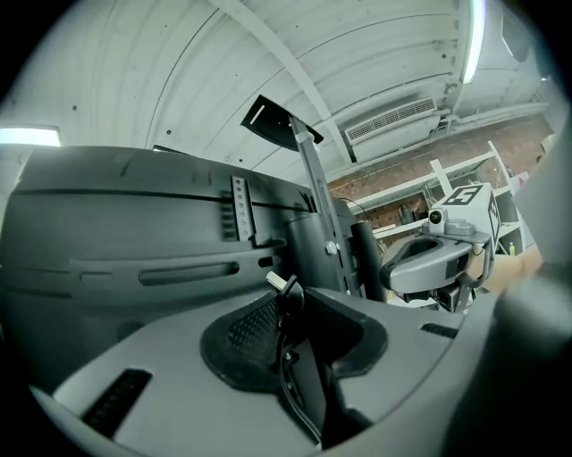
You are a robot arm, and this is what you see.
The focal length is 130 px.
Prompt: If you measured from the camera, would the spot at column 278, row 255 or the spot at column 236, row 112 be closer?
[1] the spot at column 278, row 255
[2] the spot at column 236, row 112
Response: [1]

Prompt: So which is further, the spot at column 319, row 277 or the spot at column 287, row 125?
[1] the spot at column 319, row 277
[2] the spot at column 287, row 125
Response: [2]

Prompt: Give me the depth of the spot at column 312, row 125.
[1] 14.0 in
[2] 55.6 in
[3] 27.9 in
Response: [2]

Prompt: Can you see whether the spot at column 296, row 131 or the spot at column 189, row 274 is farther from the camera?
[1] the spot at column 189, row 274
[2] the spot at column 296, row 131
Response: [2]

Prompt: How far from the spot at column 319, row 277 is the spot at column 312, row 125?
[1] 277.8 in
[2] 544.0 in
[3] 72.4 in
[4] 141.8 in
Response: [3]

